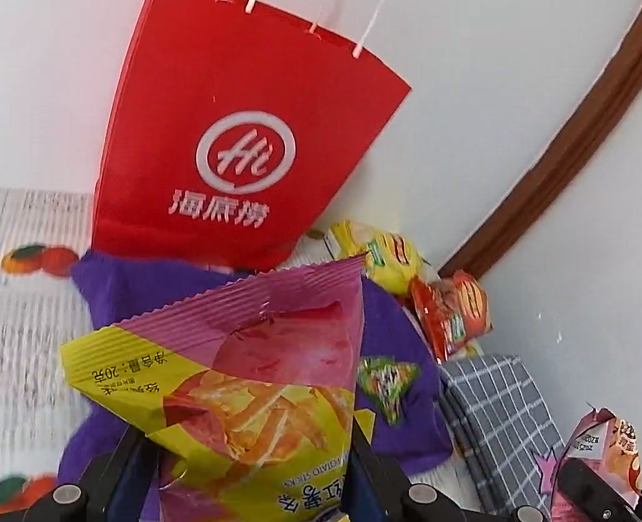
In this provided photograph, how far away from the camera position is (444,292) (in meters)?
0.55

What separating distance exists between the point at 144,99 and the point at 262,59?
9.2 cm

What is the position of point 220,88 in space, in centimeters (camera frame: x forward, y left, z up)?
(26.3, 6.9, 13.3)

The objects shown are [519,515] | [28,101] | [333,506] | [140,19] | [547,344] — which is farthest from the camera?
[547,344]

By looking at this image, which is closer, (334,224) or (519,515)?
(519,515)

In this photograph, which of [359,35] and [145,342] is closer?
[145,342]

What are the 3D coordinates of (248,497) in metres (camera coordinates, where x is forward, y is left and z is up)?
(0.083, 0.017, -0.060)

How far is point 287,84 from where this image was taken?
0.28 metres

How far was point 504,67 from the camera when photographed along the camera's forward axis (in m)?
0.47

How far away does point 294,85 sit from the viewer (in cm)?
28.3

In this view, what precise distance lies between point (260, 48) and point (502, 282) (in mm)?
684

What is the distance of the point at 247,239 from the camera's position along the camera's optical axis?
399 millimetres

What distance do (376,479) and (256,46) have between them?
0.27m

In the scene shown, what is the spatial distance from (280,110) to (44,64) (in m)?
0.24

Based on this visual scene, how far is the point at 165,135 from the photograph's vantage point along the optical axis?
0.28 meters

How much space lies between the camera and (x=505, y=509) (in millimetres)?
354

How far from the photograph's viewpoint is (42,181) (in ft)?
1.18

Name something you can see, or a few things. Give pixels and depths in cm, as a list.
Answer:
- green candy packet [384,382]: 37.3 cm
